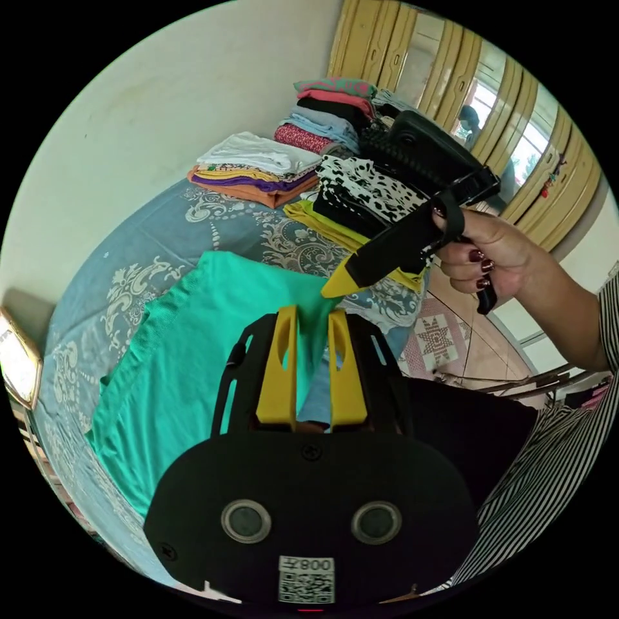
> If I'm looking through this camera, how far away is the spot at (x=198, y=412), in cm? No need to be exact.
27 centimeters
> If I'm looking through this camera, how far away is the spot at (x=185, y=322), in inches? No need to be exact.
13 inches
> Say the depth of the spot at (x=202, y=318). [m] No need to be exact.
0.35 meters
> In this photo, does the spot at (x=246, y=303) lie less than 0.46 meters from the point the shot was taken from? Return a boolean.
true
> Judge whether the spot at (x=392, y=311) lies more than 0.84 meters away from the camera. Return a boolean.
false
